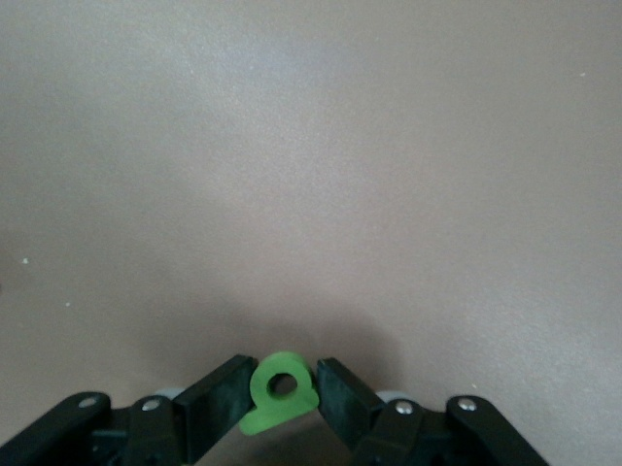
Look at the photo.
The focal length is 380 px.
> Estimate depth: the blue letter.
Not visible.
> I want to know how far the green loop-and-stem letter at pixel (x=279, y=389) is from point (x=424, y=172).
10.4 cm.
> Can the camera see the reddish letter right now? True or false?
False.
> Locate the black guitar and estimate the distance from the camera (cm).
Black guitar not visible.
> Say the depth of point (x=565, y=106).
15.0 cm.
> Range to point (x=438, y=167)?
15.0 cm.
